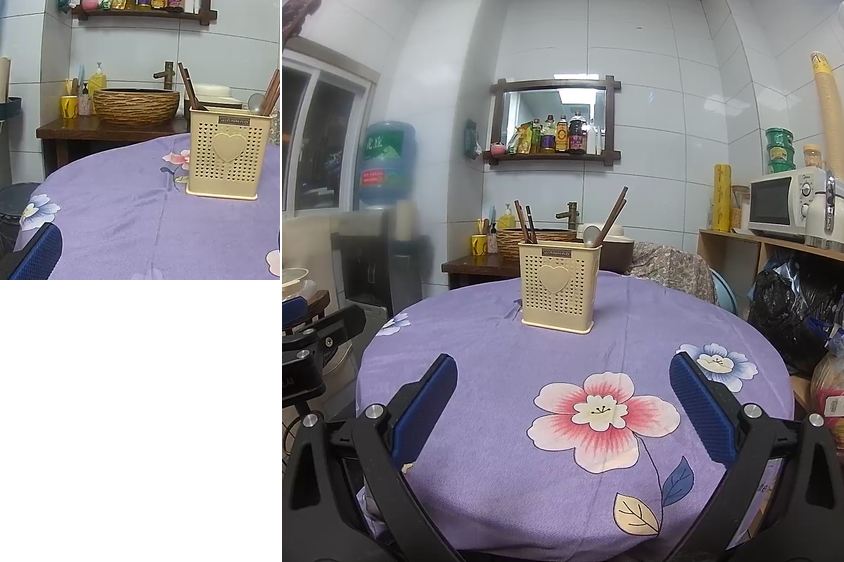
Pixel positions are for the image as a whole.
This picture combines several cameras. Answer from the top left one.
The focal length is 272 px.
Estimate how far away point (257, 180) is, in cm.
46.5
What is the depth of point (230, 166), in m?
0.464
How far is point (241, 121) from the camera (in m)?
0.437
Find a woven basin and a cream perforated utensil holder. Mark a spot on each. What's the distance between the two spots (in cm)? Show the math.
Woven basin: pixel (136, 106), depth: about 103.0 cm
Cream perforated utensil holder: pixel (227, 153), depth: about 45.5 cm
Difference across the image: about 28.1 cm
Depth difference = 103.0 - 45.5 = 57.5 cm
Total distance = sqrt(difference across the image^2 + depth difference^2) = sqrt(28.1^2 + 57.5^2) = 64.0 cm
